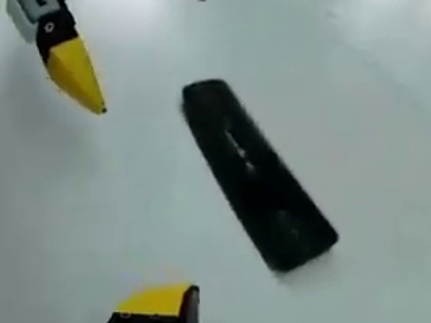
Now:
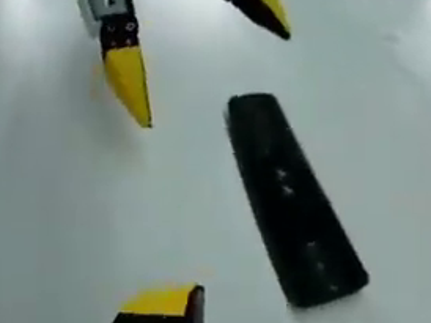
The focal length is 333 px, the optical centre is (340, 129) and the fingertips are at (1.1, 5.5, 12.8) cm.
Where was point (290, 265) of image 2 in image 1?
[264, 234]
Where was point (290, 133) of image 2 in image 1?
[245, 114]
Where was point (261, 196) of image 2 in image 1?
[226, 173]
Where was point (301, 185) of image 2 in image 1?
[262, 160]
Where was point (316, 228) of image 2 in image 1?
[284, 198]
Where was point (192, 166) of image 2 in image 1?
[156, 155]
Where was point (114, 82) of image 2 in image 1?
[59, 77]
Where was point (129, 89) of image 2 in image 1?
[76, 79]
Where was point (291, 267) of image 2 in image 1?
[266, 235]
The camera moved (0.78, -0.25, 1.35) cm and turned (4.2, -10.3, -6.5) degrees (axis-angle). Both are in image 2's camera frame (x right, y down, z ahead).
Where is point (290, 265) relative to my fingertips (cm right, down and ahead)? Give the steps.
In image 1: (264, 234)
Lens distortion: significant, but it mostly cancels in the depth
Corrected for the turn = (264, 234) rotated by (-4.2, 10.3, 6.5) degrees = (311, 252)
Shift in x = 311 - 290 = 21 px
Pixels from centre = 311 - 340 = -29 px
Depth = (focal length * move right - pixels from centre * move ahead) / shift = (333 * 0.78 - (-29) * 1.35) / 21 = (259.74 - (-39.15)) / 21 = 298.89 / 21 = 14.2 cm
Right of the camera ~ -2.3 cm
Down from the camera ~ 6.2 cm
From the fingertips = (right, down, depth) - fingertips = (-2.3, 6.2, 14.2) - (1.1, 5.5, 12.8) = (-3.4, 0.7, 1.4) cm
Between the fingers? maybe
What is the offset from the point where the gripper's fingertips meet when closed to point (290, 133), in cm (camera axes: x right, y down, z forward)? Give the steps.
In image 1: (245, 114)
Lens distortion: too large to triangulate
Estimated depth ~ 21.9 cm
Right of the camera = (x - centre x) * depth / focal length = (290 - 340) * 21.9 / 333 = -3.3 cm
Down from the camera = (y - centre y) * depth / focal length = (133 - 129) * 21.9 / 333 = 0.3 cm
From the fingertips = (right, down, depth) - fingertips = (-3.3, 0.3, 21.9) - (1.1, 5.5, 12.8) = (-4.4, -5.2, 9.1) cm
Between the fingers? no
